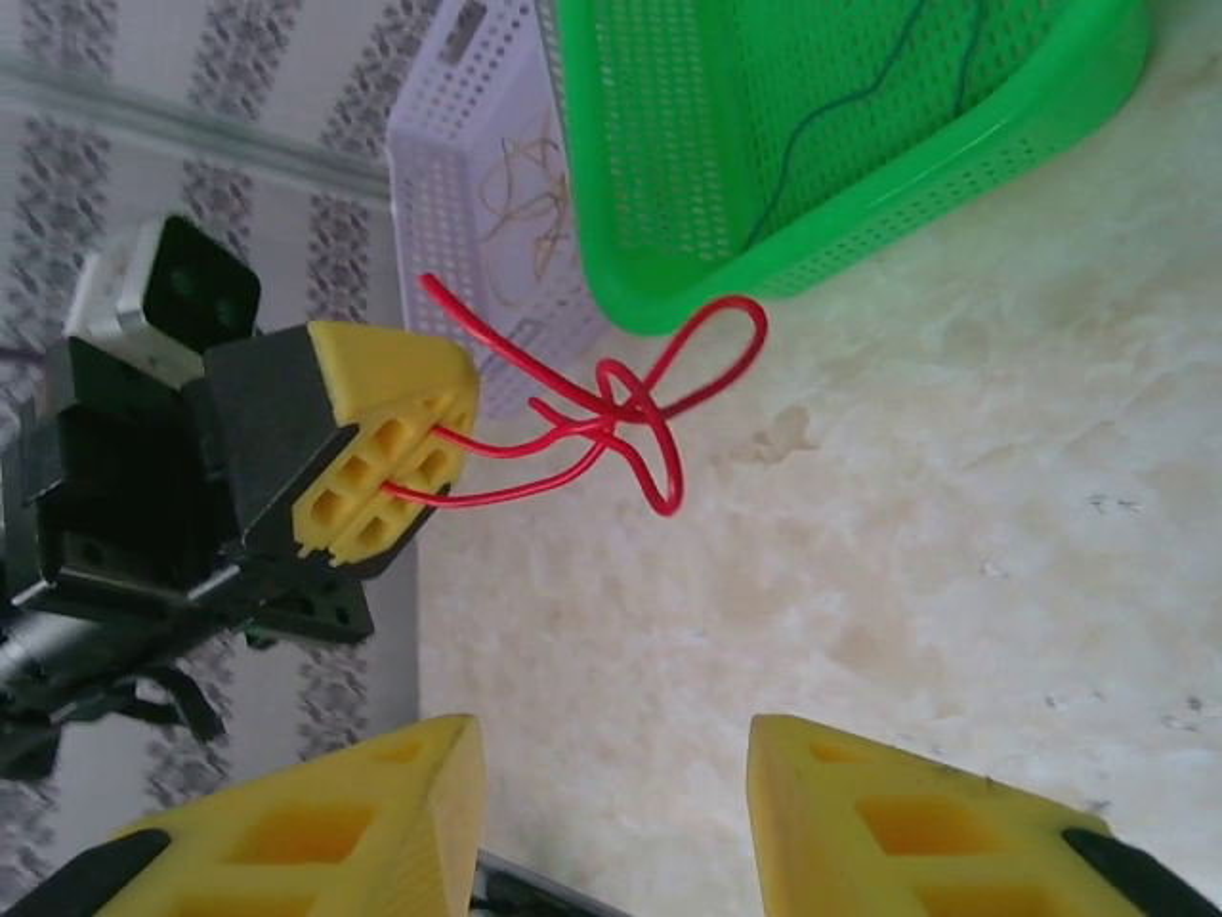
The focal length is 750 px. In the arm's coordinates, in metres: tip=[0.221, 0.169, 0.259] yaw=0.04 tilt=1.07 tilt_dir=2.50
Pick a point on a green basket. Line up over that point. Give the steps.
Green basket: at (690, 94)
Going straight down, the gripper lands: right of the image
Offset right in the image ≈ -0.221 m
Offset up in the image ≈ 0.297 m
Image right, in the arm's axes = (cos(yaw), sin(yaw)) = (cos(0.04), sin(0.04)) = (0.999, 0.040)
Image up, in the arm's axes = (-sin(yaw), cos(yaw)) = (-0.040, 0.999)
Move = offset right × image right + offset up × image up = -0.221 × (0.999, 0.040) + 0.297 × (-0.040, 0.999) = (-0.233, 0.288) m
Target = tip + move = (0.221, 0.169) + (-0.233, 0.288) = (-0.012, 0.457) m
Distance to move = √((-0.233)² + 0.288²) = 0.370 m
Lined up already (within 0.02 m)? 0.370 ≥ 0.02, so no
